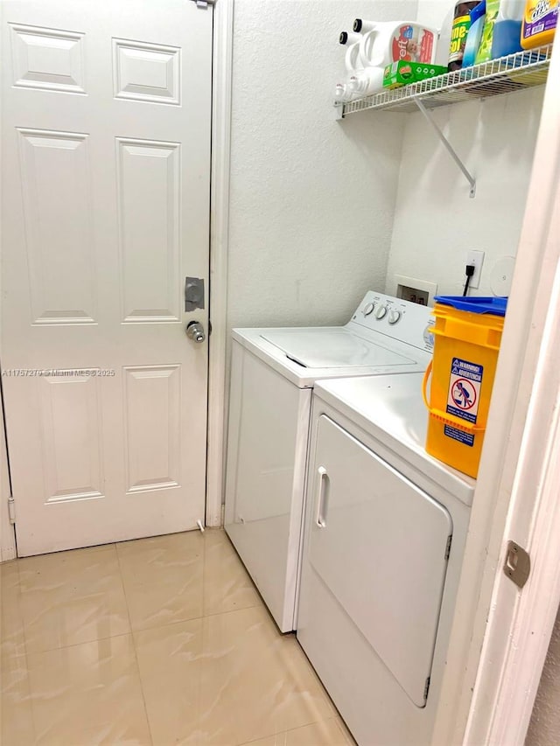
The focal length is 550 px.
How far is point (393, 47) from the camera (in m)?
1.845
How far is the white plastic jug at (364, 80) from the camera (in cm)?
192.7
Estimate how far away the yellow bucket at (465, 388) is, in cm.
102.9
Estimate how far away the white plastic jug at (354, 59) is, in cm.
201.8
